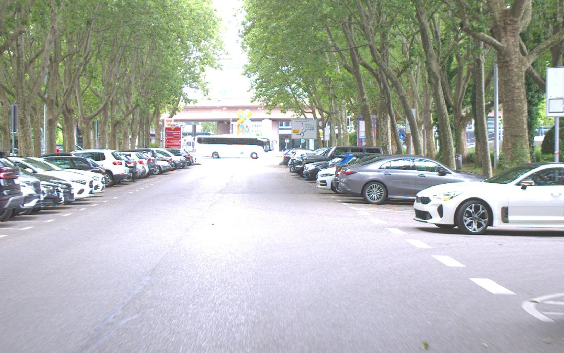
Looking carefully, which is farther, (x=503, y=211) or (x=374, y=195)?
(x=374, y=195)

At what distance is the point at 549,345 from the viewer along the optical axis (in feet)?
30.5

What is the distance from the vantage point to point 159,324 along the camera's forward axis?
10.2m

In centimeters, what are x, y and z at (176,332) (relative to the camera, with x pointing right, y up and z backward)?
(-87, -128, -972)

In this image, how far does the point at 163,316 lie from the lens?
35.1ft

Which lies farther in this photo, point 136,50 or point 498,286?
point 136,50

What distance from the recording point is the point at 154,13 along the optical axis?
6525 centimetres

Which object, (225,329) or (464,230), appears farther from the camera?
(464,230)

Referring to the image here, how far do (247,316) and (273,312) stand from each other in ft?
1.41

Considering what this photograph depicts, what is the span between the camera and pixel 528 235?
22747 millimetres

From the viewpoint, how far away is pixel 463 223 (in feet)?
71.9

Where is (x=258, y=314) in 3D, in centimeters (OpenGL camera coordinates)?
(-22, -127, -1093)

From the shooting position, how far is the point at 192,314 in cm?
1080

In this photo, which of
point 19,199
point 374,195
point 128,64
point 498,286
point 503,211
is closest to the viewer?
point 498,286

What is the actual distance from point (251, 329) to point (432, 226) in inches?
577

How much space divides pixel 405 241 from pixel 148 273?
6.82 meters

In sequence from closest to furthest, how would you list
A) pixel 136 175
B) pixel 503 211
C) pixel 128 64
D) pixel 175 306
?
pixel 175 306
pixel 503 211
pixel 136 175
pixel 128 64

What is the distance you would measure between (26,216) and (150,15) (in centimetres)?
3792

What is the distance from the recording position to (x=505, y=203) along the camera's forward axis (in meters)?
22.0

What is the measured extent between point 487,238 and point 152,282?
31.5ft

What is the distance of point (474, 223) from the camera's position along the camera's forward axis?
21885mm

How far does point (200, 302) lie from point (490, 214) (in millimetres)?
11430

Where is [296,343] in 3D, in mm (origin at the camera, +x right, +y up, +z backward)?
(118, -1305, -9291)
